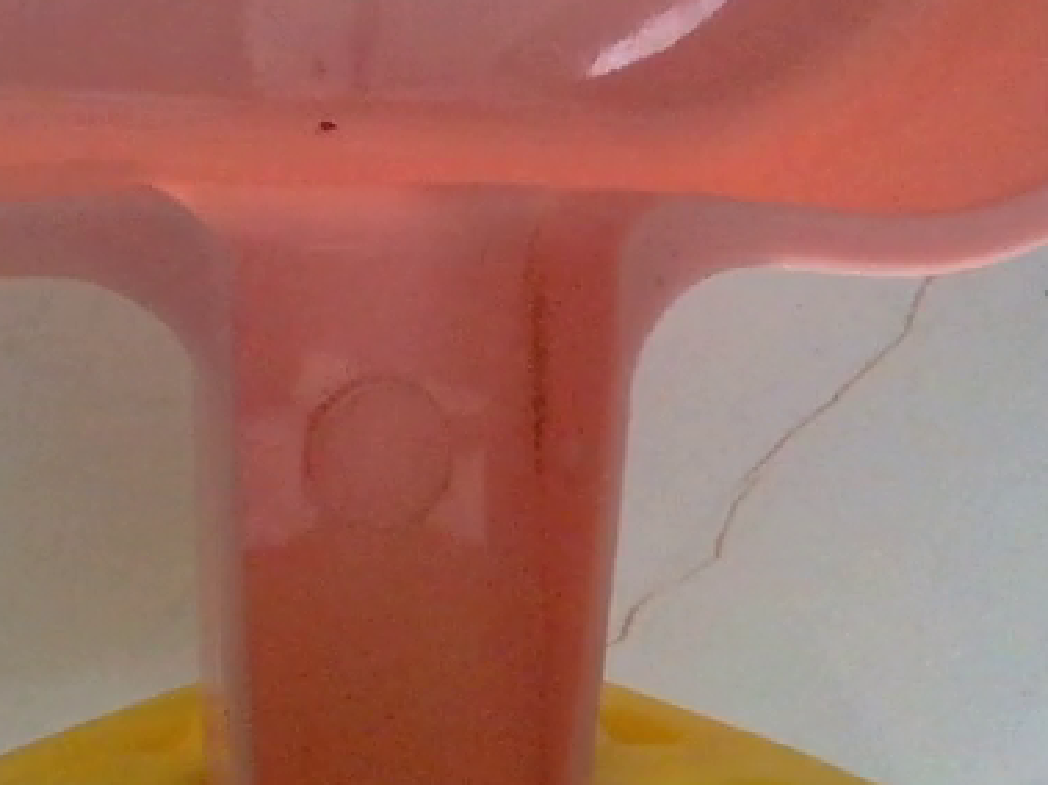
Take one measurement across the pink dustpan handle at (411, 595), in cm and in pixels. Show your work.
Physical size ≈ 2.5 cm
Edges: (211, 595), (606, 595)
Size in the image = 606 − 211 = 395 px
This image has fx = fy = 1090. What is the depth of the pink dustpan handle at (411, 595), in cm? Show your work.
Distance = focal length × physical size ÷ size in the image = 1090 × 2.5 ÷ 395 = 6.9 cm
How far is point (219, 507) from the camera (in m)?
0.07
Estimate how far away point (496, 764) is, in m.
0.07
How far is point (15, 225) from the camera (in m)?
0.06
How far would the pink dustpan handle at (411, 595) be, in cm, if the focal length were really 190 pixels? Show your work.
Distance = focal length × physical size ÷ size in the image = 190 × 2.5 ÷ 395 = 1.2 cm
